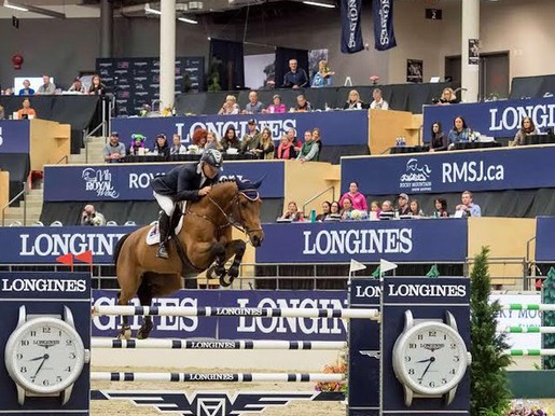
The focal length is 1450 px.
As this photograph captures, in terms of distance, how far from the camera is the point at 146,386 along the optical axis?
19.3 meters

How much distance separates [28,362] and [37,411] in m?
0.39

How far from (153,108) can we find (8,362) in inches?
1098

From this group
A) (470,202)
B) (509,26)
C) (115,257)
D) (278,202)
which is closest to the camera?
(115,257)

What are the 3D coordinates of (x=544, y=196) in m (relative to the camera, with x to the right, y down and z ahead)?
(5.06, -0.21, 27.40)

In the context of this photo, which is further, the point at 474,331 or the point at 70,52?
the point at 70,52

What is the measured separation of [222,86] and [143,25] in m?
5.50

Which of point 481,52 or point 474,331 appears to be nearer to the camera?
point 474,331

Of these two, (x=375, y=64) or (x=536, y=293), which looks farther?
(x=375, y=64)

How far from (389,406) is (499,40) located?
30.0 meters

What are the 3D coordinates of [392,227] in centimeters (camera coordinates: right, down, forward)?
(208, 36, 2618)

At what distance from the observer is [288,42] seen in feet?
147

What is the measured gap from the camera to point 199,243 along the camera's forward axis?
1692cm

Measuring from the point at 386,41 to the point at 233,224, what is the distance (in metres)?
20.5

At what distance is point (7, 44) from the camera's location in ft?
157

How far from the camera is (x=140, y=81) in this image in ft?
143

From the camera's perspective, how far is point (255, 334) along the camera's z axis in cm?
2557

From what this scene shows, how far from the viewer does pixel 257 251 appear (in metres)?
27.8

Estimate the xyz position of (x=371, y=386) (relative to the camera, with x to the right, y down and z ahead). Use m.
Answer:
(0.79, 1.50, 12.16)

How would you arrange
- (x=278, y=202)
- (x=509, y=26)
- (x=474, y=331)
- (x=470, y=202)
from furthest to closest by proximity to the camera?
(x=509, y=26) → (x=278, y=202) → (x=470, y=202) → (x=474, y=331)

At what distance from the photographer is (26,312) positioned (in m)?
11.6

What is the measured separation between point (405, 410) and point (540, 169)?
16227mm

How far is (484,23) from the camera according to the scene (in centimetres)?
4128
